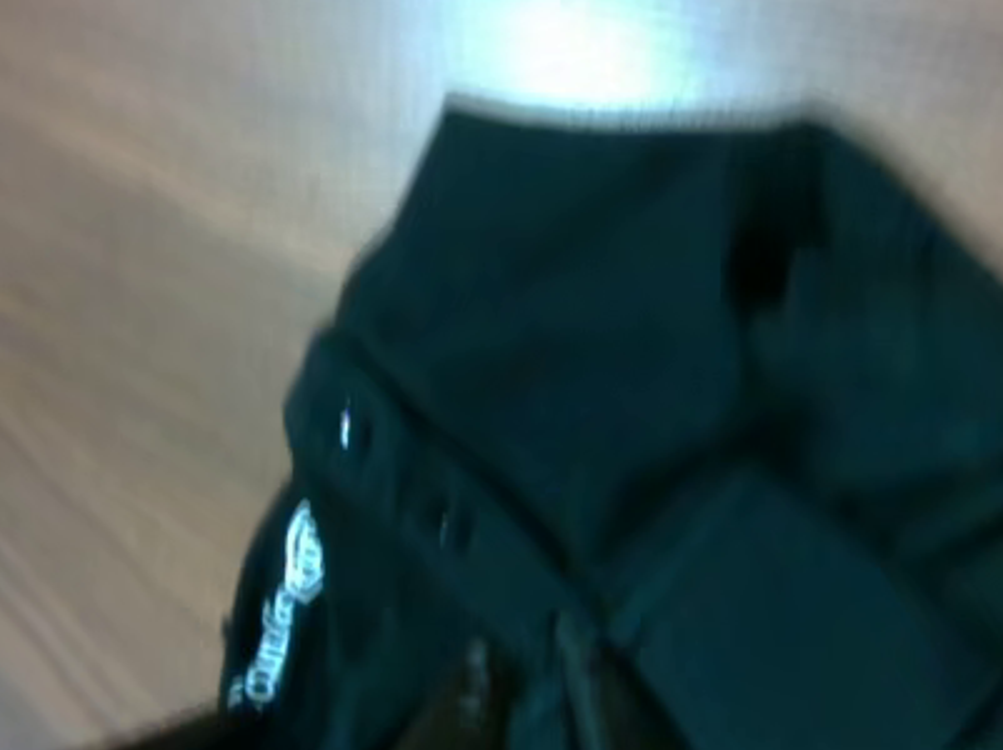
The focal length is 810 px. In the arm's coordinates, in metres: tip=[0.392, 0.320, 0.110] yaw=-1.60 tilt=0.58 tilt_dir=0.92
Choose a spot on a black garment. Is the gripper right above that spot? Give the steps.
Black garment: pixel (714, 456)
Going straight down, the gripper lands at: (750, 500)
Gap right in the picture: about -0.009 m
Gap up in the picture: about 0.009 m
Picture right, in the arm's axes = (cos(yaw), sin(yaw)) = (cos(-1.60), sin(-1.60)) = (-0.029, -1.000)
Picture up, in the arm's axes = (-sin(yaw), cos(yaw)) = (1.000, -0.029)
Move = gap right * picture right + gap up * picture up = -0.009 * (-0.029, -1.000) + 0.009 * (1.000, -0.029) = (0.009, 0.009) m
New position = tip + move = (0.392, 0.320) + (0.009, 0.009) = (0.401, 0.329) m
Distance to move = sqrt(0.009^2 + 0.009^2) = 0.013 m
Lined up (within 0.02 m)? 0.013 < 0.02, so yes
